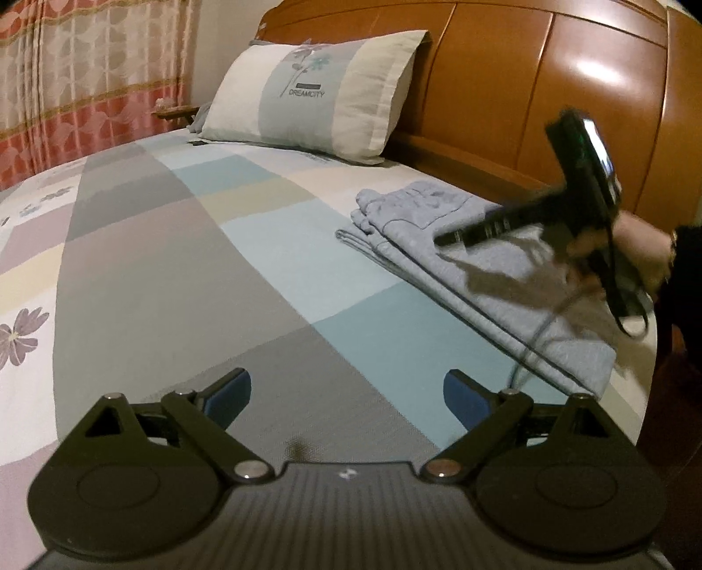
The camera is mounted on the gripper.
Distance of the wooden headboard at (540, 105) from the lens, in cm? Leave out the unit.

46.6

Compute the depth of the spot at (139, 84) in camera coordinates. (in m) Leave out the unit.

1.482

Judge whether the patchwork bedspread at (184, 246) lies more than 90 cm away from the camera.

no

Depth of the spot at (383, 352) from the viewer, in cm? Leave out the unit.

26.0

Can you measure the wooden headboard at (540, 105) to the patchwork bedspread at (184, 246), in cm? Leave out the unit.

64.8

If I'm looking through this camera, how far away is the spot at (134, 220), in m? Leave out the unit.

0.412

